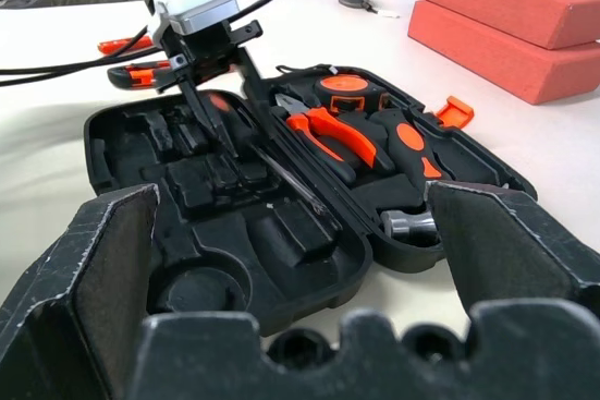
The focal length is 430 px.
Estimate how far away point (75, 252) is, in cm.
6.4
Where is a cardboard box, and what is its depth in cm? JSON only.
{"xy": [541, 75], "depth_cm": 48.1}
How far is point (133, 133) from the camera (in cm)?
36.8
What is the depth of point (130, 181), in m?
0.312
